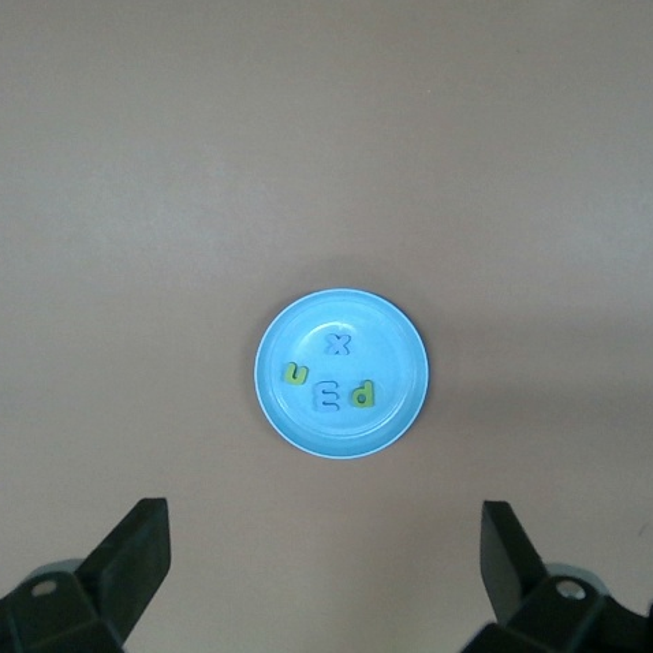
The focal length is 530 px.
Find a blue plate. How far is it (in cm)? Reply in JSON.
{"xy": [340, 369], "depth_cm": 63.0}
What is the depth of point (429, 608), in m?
0.67
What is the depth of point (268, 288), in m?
0.62
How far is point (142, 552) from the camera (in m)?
0.13
